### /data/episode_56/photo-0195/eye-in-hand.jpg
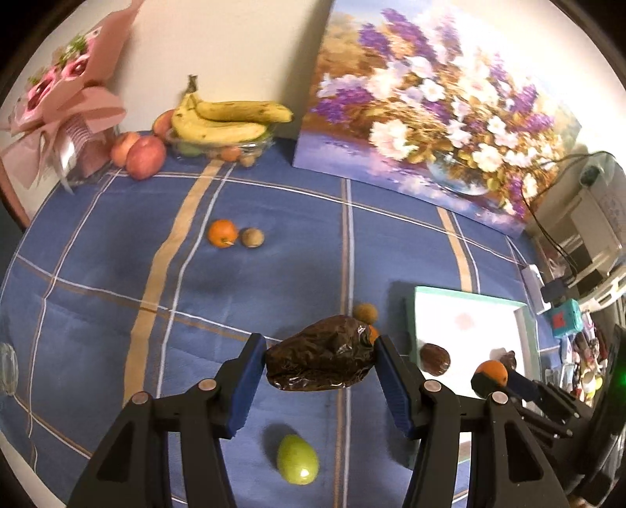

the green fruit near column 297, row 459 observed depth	16.4 centimetres
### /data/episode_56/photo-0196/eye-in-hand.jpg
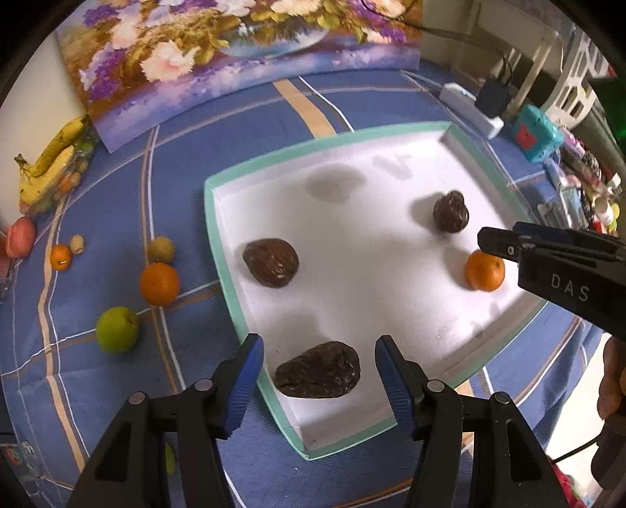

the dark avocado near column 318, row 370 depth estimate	13.7 centimetres
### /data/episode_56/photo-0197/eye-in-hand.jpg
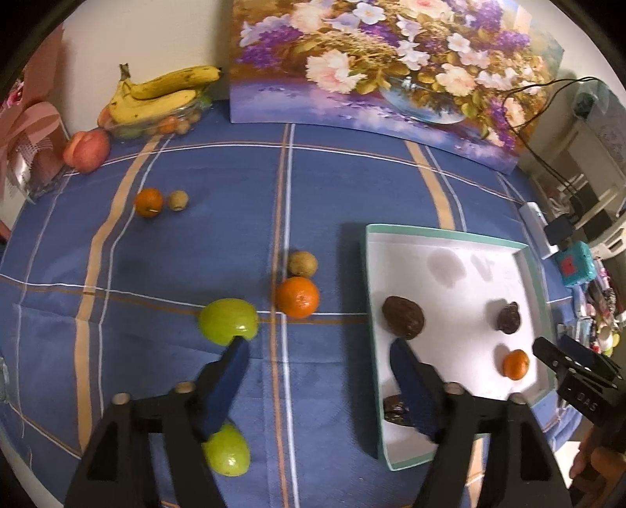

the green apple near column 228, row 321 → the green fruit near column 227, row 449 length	10.2 centimetres
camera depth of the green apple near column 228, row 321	17.2 centimetres
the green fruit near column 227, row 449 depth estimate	13.4 centimetres
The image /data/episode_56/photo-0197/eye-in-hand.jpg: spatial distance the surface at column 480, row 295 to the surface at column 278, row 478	30.0 centimetres
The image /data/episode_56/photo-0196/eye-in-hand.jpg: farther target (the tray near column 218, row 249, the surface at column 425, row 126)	The surface at column 425, row 126
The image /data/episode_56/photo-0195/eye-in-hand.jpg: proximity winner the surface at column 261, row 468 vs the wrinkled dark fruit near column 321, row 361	The wrinkled dark fruit near column 321, row 361
